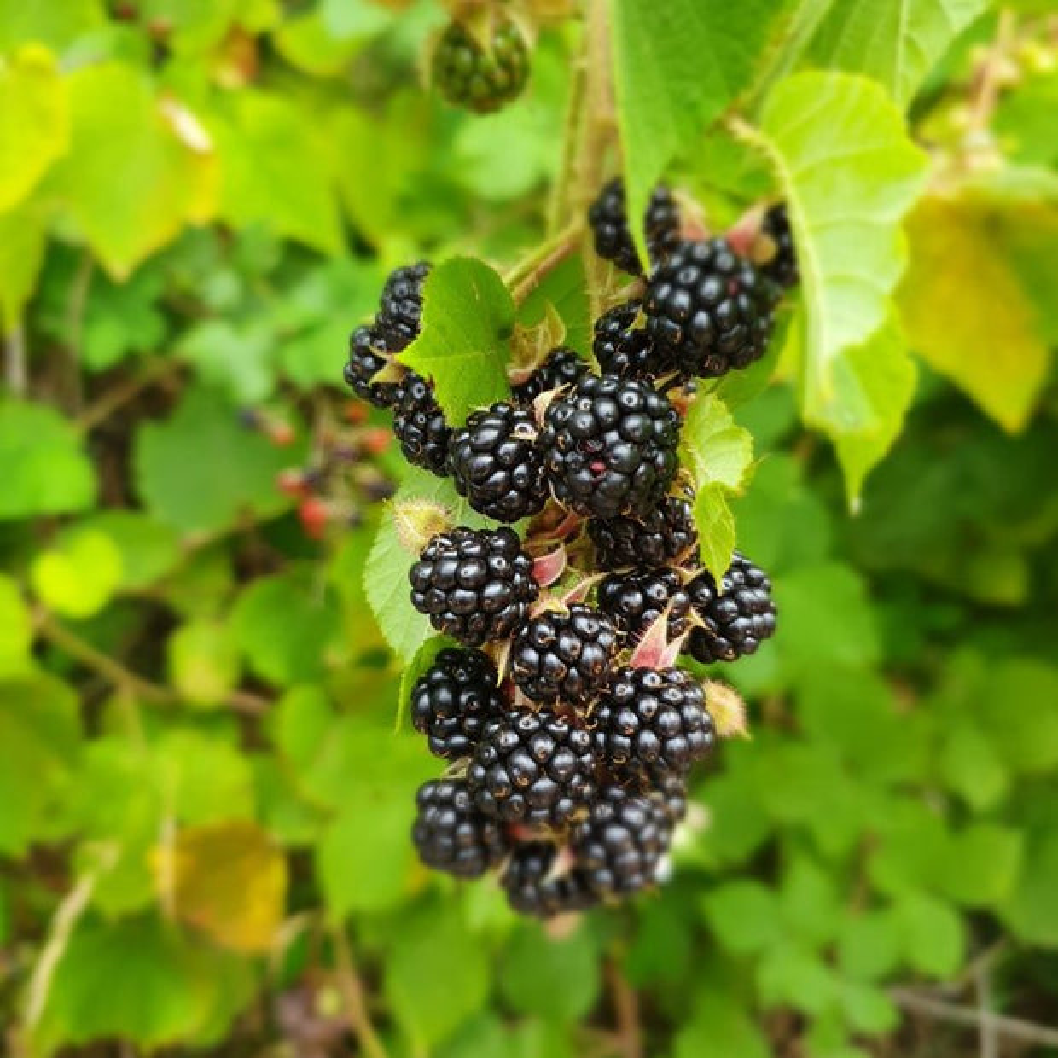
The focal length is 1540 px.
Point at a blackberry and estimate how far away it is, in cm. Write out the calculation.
Location: (610, 446)
Endpoints: (598, 516), (623, 379)
Apparent size = √((623 − 598)² + (516 − 379)²) = 139 px
Real size ≈ 1.7 cm
Distance = focal length × real size / apparent size = 1540 × 1.7 / 139 = 18.8 cm
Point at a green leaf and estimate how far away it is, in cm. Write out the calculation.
Location: (843, 243)
Endpoints: (833, 75), (860, 475)
Apparent size = √((860 − 833)² + (475 − 75)²) = 401 px
Real size ≈ 5.4 cm
Distance = focal length × real size / apparent size = 1540 × 5.4 / 401 = 20.7 cm
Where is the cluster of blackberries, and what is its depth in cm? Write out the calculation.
Location: (592, 615)
Endpoints: (536, 912), (618, 190)
Apparent size = √((618 − 536)² + (912 − 190)²) = 727 px
Real size ≈ 9.5 cm
Distance = focal length × real size / apparent size = 1540 × 9.5 / 727 = 20.1 cm
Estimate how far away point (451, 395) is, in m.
0.201
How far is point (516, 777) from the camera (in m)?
0.196
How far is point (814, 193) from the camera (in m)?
0.213
